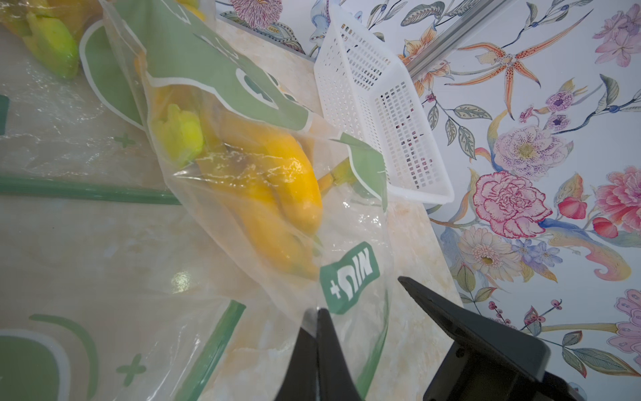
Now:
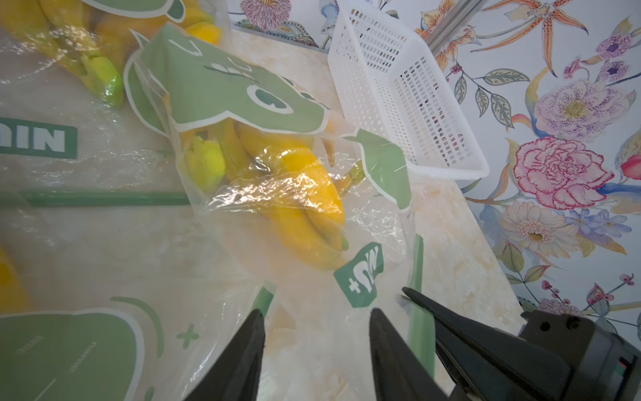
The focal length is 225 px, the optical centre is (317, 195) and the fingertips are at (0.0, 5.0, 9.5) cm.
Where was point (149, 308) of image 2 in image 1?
[82, 332]
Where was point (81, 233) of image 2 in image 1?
[0, 228]
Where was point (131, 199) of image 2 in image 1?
[73, 191]
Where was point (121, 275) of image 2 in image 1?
[48, 285]
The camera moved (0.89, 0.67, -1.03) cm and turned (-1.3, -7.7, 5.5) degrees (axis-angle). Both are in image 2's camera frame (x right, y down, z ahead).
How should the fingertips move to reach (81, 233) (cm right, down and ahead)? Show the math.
Match in image 1: (0, 228)
Lens distortion: small
With the camera's turn undone = (0, 228) rotated by (1.3, 7.7, -5.5) degrees = (81, 242)
Shift in y = 242 − 233 = 9 px, too small to triangulate
Depth by eye ≈ 19.2 cm
Right of the camera ≈ -20.2 cm
Down from the camera ≈ 3.1 cm
From the fingertips = (right, down, depth) − fingertips = (-20.2, 3.1, 19.2) − (0.0, 5.0, 9.5) = (-20.2, -1.9, 9.7) cm
Is that point where the fingertips would close? no
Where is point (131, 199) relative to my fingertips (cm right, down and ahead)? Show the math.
Match in image 1: (73, 191)
Lens distortion: small
With the camera's turn undone = (73, 191) rotated by (1.3, 7.7, -5.5) degrees = (131, 206)
Shift in y = 206 − 199 = 7 px, too small to triangulate
Depth by eye ≈ 21.7 cm
Right of the camera = (x − centre x) × depth ÷ focal length = (131 − 317) × 21.7 ÷ 225 = -17.9 cm
Down from the camera = (y − centre y) × depth ÷ focal length = (199 − 195) × 21.7 ÷ 225 = 0.4 cm
From the fingertips = (right, down, depth) − fingertips = (-17.9, 0.4, 21.7) − (0.0, 5.0, 9.5) = (-17.9, -4.6, 12.2) cm
Is that point where the fingertips would close? no
